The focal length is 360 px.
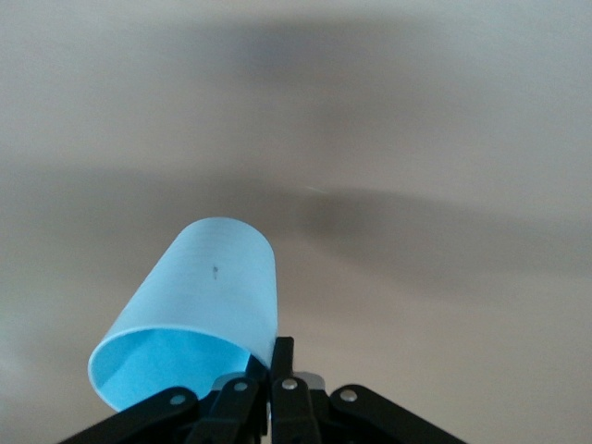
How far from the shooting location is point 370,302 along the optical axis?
0.943 feet

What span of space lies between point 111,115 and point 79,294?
0.22m

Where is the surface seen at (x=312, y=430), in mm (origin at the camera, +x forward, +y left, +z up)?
(88, -3, -51)

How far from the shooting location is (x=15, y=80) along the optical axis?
27.4cm

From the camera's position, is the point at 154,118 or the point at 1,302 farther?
the point at 1,302

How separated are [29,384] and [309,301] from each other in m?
0.51

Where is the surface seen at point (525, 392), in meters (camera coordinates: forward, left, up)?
(0.291, -0.187, -0.139)

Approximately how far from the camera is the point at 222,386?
0.406 feet

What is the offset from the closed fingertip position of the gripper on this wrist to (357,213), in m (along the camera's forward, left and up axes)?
(0.088, -0.052, 0.067)

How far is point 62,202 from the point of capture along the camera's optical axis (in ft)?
1.07

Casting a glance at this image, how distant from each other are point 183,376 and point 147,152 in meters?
0.17

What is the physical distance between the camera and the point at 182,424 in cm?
10.4

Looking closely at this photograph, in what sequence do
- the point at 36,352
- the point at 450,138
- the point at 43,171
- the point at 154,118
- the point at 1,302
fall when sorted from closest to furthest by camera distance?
the point at 450,138, the point at 154,118, the point at 43,171, the point at 1,302, the point at 36,352

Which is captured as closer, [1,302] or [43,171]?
[43,171]

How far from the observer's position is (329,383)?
0.35 metres

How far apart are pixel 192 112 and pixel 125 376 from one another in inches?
6.71

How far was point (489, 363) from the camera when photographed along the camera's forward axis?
28.6cm

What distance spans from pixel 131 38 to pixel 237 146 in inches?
3.81

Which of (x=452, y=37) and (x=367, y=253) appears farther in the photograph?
(x=367, y=253)

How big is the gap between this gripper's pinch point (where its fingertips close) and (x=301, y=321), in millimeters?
158

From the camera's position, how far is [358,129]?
0.22 metres

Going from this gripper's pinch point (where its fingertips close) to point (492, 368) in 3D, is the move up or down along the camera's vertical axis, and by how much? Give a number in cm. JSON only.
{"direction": "down", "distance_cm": 5.8}

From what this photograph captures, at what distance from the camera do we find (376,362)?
0.32 meters

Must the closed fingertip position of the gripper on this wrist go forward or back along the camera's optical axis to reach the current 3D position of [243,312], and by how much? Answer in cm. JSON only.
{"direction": "back", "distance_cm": 1.9}

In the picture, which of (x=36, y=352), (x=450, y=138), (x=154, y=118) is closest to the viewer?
(x=450, y=138)

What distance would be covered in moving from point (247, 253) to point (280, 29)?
0.13 m

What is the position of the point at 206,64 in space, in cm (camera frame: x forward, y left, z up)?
(22.8, 5.9, 10.2)
